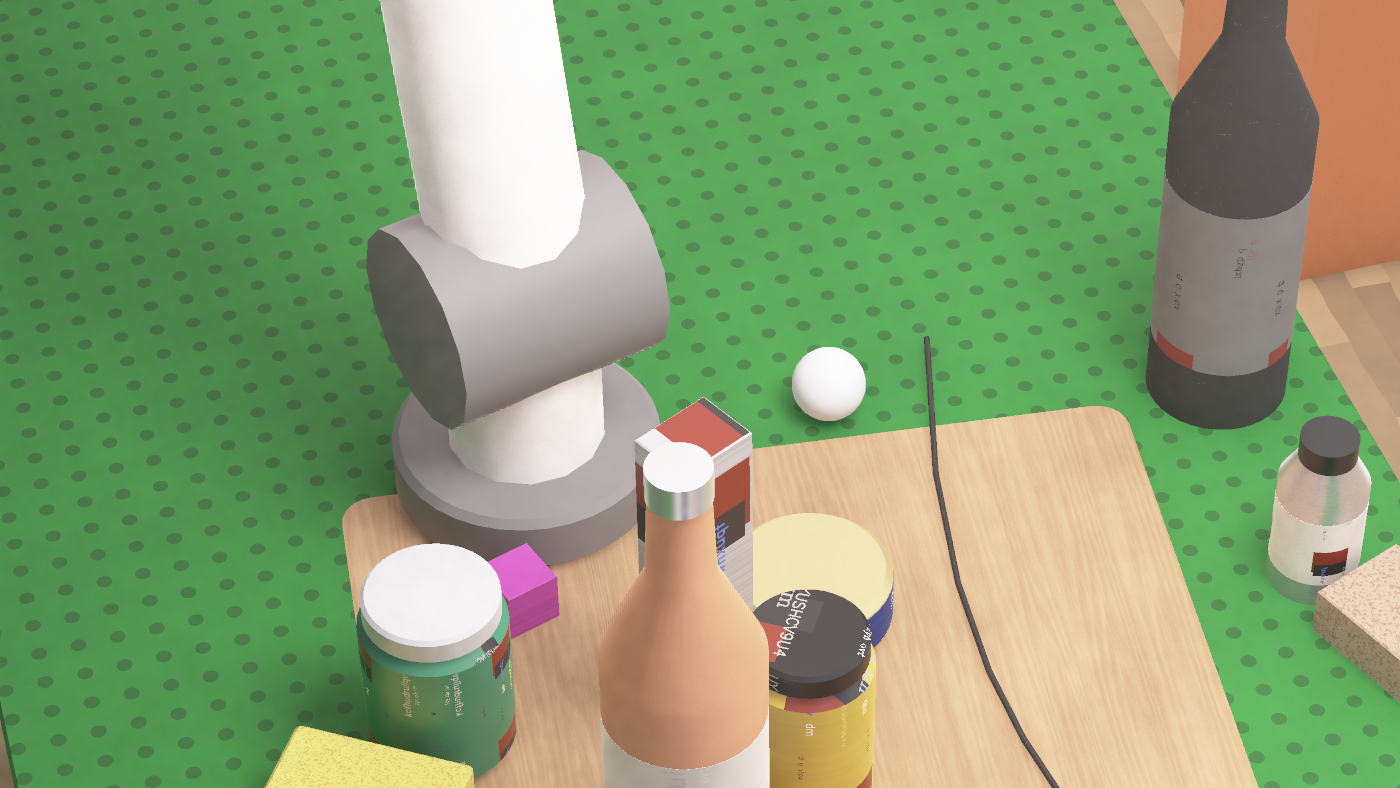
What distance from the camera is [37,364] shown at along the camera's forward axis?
2.115 metres

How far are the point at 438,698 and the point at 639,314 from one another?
228 millimetres

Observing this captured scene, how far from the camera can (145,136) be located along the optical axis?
225.5 cm

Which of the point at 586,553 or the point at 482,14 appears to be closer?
the point at 482,14

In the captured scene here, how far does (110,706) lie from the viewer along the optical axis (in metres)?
1.933

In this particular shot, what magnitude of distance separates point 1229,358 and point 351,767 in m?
0.521

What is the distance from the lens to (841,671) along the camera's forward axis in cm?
177.9

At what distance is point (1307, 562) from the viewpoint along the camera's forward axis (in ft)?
6.403

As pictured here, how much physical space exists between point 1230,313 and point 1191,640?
6.97 inches

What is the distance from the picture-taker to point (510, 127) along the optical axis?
6.104ft

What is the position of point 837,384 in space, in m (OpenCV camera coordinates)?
(0.073, -0.005, 2.047)

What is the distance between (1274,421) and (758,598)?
1.062 feet

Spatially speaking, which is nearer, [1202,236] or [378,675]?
[378,675]

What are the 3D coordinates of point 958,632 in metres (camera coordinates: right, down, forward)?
(0.132, 0.122, 1.962)

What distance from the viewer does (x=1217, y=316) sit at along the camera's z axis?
2010 mm

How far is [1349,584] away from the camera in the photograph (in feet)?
6.373

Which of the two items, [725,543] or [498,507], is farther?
[498,507]
